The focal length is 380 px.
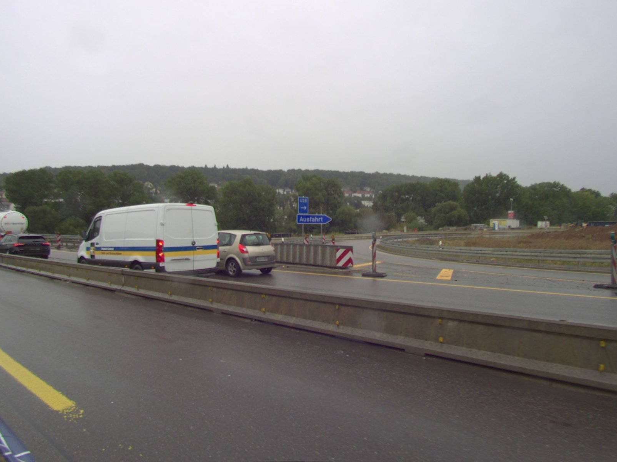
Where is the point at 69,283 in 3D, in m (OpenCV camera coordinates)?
(-7.45, 1.61, 11.74)

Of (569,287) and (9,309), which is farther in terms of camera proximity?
(569,287)

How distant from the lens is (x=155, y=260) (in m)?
9.60

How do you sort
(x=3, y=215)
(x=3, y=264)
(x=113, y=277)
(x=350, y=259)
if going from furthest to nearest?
(x=3, y=215) > (x=3, y=264) > (x=350, y=259) > (x=113, y=277)

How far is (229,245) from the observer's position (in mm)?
10342

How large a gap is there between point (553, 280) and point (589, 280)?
43.8 inches

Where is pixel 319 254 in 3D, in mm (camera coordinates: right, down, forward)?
(457, 969, 16073)

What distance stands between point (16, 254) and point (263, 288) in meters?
15.6

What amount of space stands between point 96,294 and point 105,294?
43 centimetres

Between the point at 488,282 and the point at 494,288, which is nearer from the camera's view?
the point at 494,288

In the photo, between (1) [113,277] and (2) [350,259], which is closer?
(1) [113,277]

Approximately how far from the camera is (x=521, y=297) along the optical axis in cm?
897

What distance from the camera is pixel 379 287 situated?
1081 centimetres

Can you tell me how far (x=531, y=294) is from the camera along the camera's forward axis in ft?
30.7

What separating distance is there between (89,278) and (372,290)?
817 cm

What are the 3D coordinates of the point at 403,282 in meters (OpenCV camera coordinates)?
(2.85, 1.51, 11.65)

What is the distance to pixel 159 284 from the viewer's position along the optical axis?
863 centimetres

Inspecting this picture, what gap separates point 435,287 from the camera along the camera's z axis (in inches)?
416

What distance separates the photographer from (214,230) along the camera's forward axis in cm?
994

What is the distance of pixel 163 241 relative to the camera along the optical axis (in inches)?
372

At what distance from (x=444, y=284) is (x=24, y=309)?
33.9ft

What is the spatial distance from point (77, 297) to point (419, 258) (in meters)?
24.1

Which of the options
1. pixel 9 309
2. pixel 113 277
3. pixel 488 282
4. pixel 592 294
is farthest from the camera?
pixel 488 282
